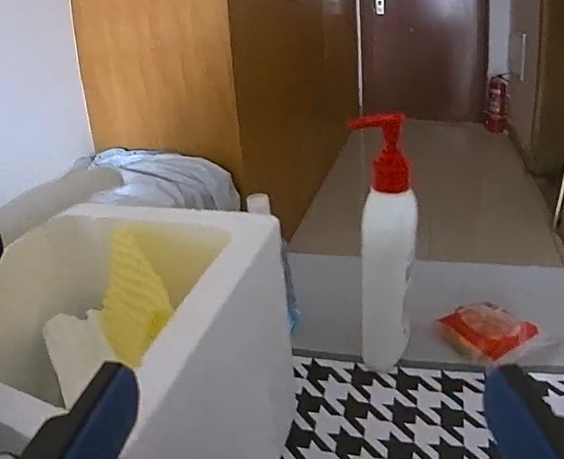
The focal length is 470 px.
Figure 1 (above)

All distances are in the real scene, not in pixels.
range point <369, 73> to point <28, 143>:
2.919 m
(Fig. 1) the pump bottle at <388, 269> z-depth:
0.320 m
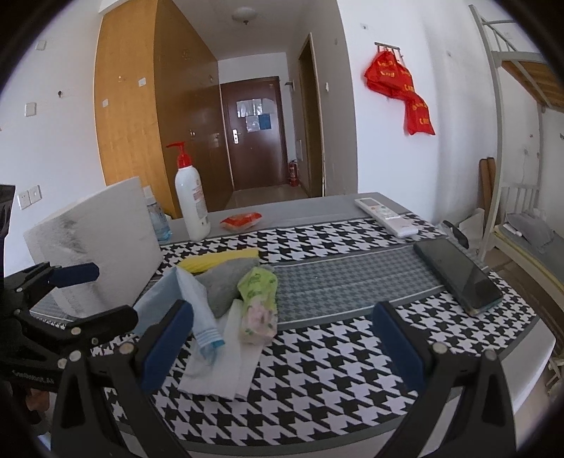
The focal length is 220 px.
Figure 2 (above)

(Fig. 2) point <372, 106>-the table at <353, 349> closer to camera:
the table at <353, 349>
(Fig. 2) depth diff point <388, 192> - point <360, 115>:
0.239 m
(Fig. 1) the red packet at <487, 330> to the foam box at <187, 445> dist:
0.279 m
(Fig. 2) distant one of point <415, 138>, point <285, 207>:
point <415, 138>
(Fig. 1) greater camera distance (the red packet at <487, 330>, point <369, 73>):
point <369, 73>
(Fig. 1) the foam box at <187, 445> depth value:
0.167 m
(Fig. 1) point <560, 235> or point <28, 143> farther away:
point <560, 235>
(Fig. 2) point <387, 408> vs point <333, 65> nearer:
point <387, 408>
